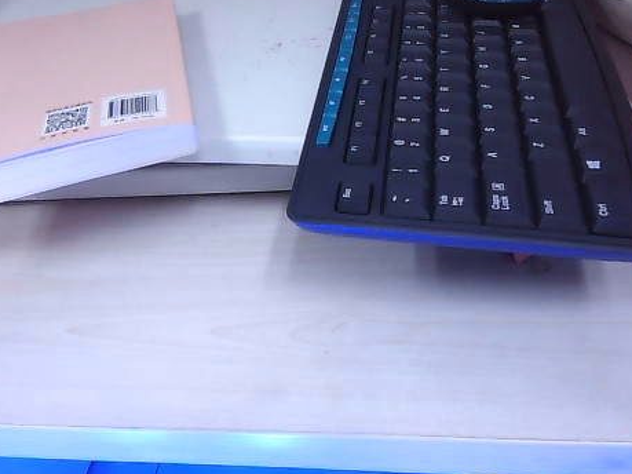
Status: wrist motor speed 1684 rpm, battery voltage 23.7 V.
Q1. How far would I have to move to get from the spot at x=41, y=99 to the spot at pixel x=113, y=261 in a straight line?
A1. Roughly 99mm.

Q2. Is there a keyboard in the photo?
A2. Yes, there is.

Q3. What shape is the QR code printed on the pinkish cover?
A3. Square.

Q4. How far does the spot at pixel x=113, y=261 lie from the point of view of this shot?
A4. Roughly 349mm.

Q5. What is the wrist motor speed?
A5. The wrist motor speed is 1684 rpm.

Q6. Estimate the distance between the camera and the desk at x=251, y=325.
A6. Roughly 298mm.

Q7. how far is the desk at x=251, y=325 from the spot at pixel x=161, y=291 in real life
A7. Roughly 58mm.

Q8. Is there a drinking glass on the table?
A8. No, there isn't.

